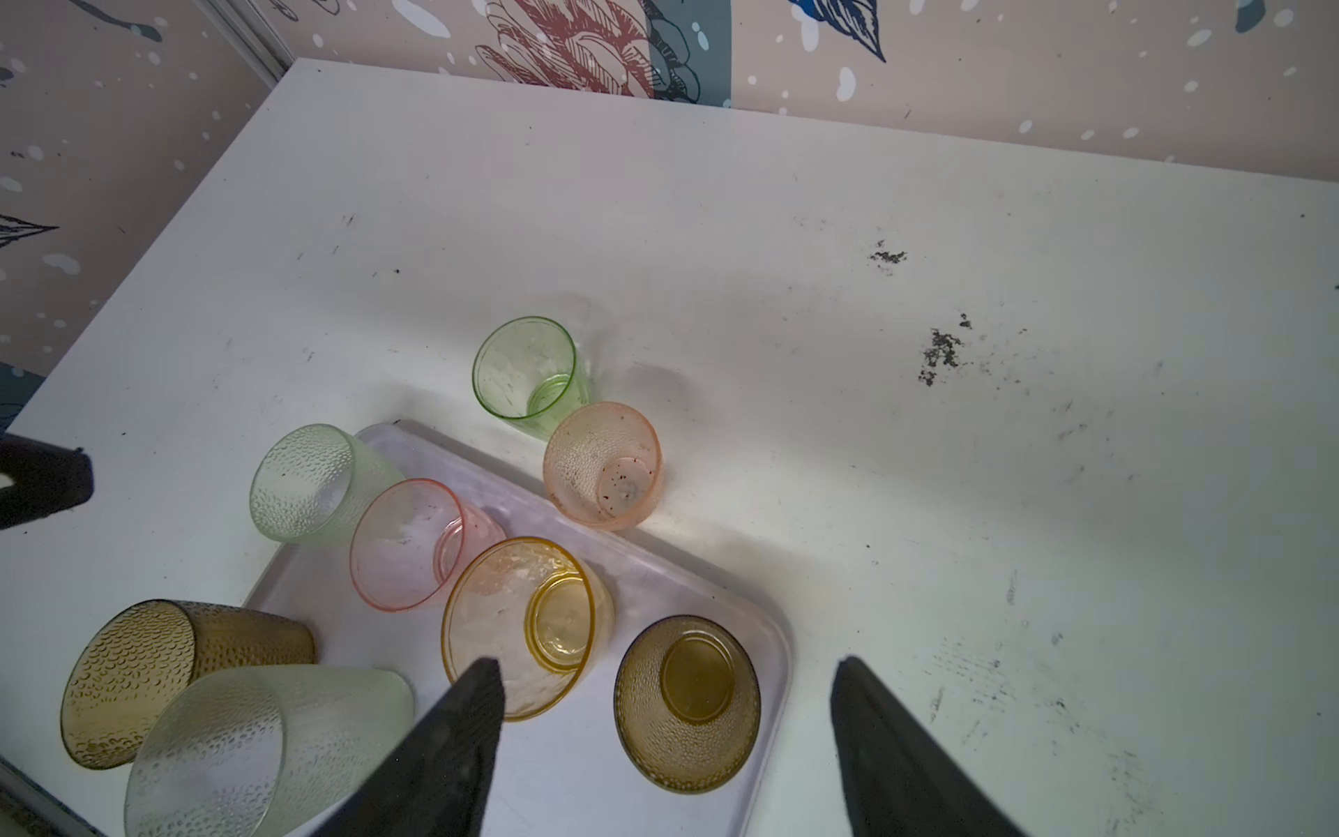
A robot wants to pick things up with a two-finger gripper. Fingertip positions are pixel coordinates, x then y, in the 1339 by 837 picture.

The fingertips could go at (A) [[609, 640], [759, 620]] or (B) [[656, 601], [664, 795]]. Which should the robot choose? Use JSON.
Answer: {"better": "B", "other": "blocked"}

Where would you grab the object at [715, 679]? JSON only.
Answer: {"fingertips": [[669, 603], [748, 769]]}

